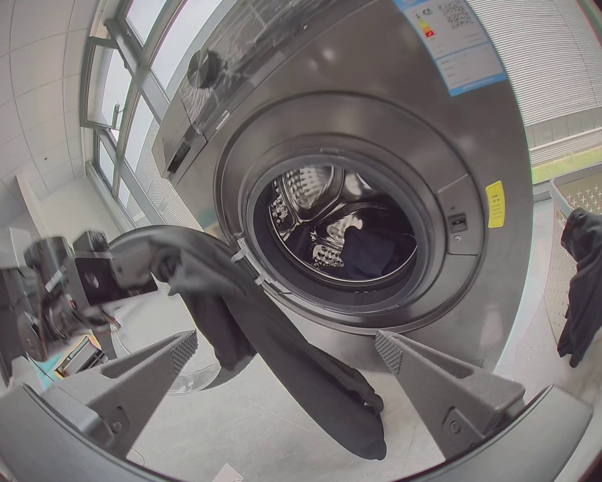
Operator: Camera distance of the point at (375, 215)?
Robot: It's about 543 mm away.
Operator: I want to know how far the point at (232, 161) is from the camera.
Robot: Somewhere near 285 mm.
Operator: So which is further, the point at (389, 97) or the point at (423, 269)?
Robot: My answer is the point at (423, 269).
